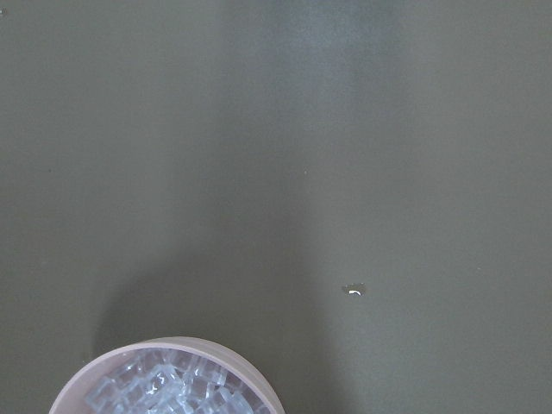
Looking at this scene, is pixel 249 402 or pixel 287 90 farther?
pixel 287 90

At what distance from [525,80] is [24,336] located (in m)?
0.537

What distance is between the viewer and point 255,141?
37.7cm

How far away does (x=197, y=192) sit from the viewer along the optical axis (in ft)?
1.261

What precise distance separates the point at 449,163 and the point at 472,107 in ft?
0.172

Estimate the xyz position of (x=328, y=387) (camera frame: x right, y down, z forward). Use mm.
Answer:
(47, 168, 367)

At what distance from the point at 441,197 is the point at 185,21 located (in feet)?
0.957

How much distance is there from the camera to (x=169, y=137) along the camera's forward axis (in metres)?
0.388

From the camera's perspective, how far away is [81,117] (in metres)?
0.401

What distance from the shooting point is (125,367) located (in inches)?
13.06

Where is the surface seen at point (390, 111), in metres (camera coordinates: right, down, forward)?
(0.102, -0.085, 0.360)

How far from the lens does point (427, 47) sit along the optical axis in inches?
13.99

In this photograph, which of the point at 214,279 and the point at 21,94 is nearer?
the point at 214,279

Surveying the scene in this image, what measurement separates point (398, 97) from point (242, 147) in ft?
0.488

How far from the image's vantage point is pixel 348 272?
36.5cm

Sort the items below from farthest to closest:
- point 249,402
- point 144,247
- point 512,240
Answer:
1. point 144,247
2. point 512,240
3. point 249,402

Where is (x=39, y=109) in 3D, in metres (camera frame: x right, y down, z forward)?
(-0.244, -0.099, 0.407)

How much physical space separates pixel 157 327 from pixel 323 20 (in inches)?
13.07

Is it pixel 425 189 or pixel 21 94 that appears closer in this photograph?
pixel 425 189

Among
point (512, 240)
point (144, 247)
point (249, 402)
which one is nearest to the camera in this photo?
point (249, 402)

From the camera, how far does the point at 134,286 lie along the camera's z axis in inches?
15.46

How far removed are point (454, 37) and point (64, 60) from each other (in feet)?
1.234

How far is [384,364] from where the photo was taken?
1.181 feet
